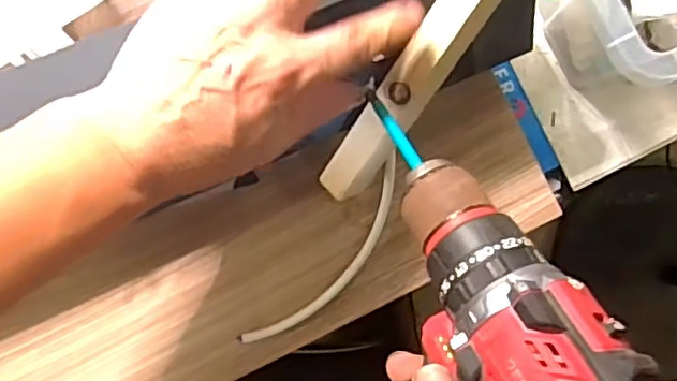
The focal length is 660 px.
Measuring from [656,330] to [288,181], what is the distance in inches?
39.26

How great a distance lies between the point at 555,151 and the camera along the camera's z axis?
0.501 metres

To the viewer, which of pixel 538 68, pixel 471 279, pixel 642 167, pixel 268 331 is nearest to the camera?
pixel 471 279

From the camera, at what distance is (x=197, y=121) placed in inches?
11.67

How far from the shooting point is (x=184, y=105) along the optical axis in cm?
29.6

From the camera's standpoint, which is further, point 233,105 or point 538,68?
point 538,68

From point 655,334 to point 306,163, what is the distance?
3.272 ft

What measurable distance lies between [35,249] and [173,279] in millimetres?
205

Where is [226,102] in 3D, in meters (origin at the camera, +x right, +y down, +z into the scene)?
(-0.049, -0.039, 0.294)

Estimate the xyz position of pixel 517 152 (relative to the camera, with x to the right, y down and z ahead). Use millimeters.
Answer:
(130, -27, 472)

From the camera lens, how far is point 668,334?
3.894ft

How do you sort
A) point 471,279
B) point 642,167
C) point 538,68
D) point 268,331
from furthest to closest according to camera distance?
point 642,167 > point 538,68 > point 268,331 > point 471,279

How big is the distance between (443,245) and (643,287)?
1.048 m

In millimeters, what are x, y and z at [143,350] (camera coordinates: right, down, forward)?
(-129, 106, 456)

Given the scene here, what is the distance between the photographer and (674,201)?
1.120 metres

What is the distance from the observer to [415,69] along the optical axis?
1.226 ft

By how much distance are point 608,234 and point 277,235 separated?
91.0cm

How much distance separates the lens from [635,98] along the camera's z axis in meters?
0.520

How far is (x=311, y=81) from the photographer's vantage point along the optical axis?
0.303 m

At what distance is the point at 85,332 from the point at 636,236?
3.302 feet

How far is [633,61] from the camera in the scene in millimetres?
391

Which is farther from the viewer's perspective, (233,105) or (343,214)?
(343,214)

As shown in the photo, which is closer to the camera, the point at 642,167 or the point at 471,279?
the point at 471,279
